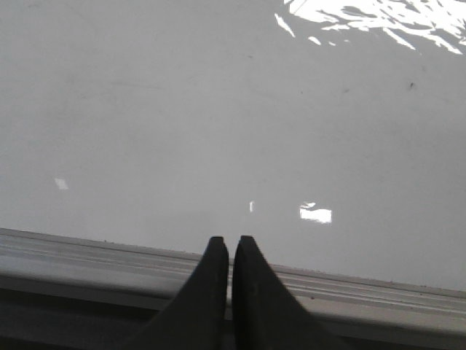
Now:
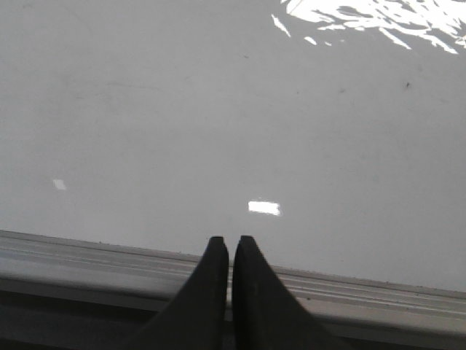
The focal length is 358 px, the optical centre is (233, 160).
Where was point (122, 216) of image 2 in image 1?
[127, 216]
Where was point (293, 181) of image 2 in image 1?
[297, 181]
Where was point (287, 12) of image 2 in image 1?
[291, 12]
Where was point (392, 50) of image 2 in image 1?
[396, 50]
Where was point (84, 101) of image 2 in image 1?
[88, 101]
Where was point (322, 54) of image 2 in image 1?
[327, 54]
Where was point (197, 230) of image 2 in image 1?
[201, 229]
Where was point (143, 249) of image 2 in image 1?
[147, 248]
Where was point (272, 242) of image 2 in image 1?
[276, 241]
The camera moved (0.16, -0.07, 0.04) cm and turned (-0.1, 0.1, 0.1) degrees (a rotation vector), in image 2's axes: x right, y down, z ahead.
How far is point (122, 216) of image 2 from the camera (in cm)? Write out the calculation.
Match in image 1: (127, 216)
Lens distortion: small
Without the rotation = (127, 216) rotated by (0.1, -0.1, -0.1) degrees = (126, 216)
Parallax in x = 126 - 122 = 4 px, too small to triangulate
Depth by eye: about 16.9 cm
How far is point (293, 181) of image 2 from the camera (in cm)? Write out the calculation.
Match in image 1: (297, 181)
Lens distortion: small
Without the rotation = (297, 181) rotated by (0.1, -0.1, -0.1) degrees = (296, 180)
Parallax in x = 296 - 293 = 3 px, too small to triangulate
Depth by eye: about 17.0 cm
